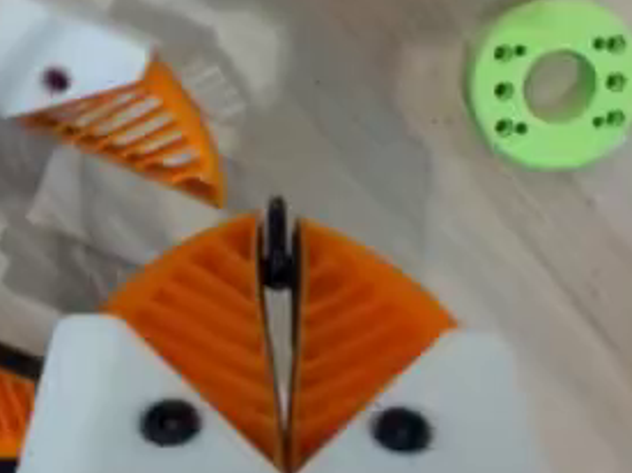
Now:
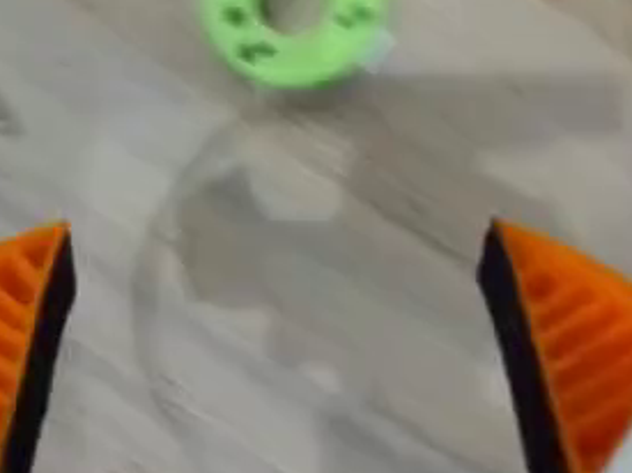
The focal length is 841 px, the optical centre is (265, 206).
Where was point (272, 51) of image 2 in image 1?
[524, 130]
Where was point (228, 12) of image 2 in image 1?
[497, 85]
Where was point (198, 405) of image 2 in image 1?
hidden
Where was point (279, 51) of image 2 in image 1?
[530, 132]
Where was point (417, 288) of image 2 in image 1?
[570, 361]
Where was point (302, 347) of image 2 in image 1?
hidden
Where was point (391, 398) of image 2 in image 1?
hidden
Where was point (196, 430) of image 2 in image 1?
hidden
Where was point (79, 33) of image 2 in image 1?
[344, 60]
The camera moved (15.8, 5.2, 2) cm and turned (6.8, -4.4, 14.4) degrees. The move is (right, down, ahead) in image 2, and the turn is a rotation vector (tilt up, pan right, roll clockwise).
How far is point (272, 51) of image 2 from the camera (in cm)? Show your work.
Same point in image 1: (524, 130)
Lens distortion: small
With the camera's turn undone = (524, 130) rotated by (-6.8, 4.4, -14.4) degrees = (578, 157)
Shift in x = 578 - 272 = 306 px
Pixels from centre = 578 - 265 = 313 px
Depth = (focal length × move right - pixels from centre × move ahead) / shift = (841 × 15.8 - 313 × 2) / 306 = (13287.8 - 626) / 306 = 12661.8 / 306 = 41.4 cm
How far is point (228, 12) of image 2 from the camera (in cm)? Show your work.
Same point in image 1: (497, 85)
Lens distortion: small
With the camera's turn undone = (497, 85) rotated by (-6.8, 4.4, -14.4) degrees = (538, 121)
Shift in x = 538 - 228 = 310 px
Pixels from centre = 538 - 265 = 273 px
Depth = (focal length × move right - pixels from centre × move ahead) / shift = (841 × 15.8 - 273 × 2) / 310 = (13287.8 - 546) / 310 = 12741.8 / 310 = 41.1 cm
